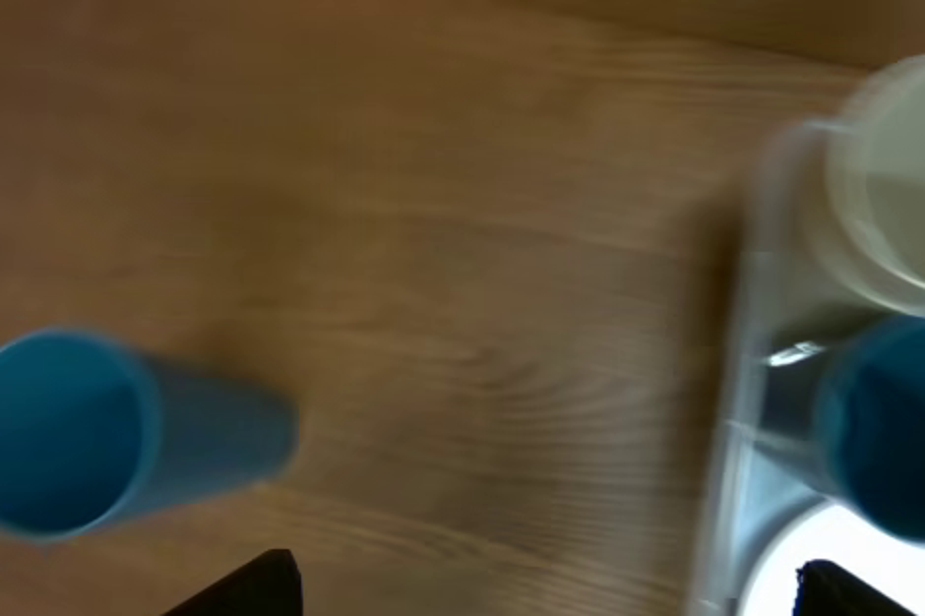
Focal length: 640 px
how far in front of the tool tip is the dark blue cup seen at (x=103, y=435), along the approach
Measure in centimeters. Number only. 21.2
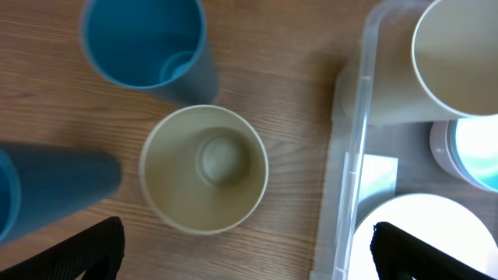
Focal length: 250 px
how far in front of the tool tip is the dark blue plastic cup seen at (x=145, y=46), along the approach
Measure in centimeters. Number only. 22.0
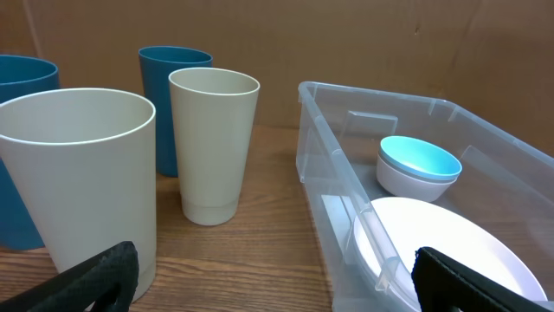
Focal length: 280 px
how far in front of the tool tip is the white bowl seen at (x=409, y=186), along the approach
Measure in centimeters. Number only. 27.4
